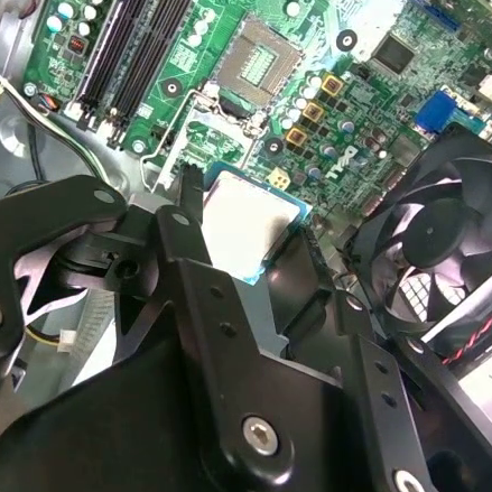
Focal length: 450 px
Q1. The location of the chip at <261, 59>: how do I move the green motherboard at <298, 83> there, using the camera's left/right, up/down and forward/back? In mm, please. A rough figure will do.
A1. 23 mm to the left, then 11 mm up, then 8 mm back

Q2. Is the chip narrow enough relative to a 69 mm gripper opening?
A2. yes

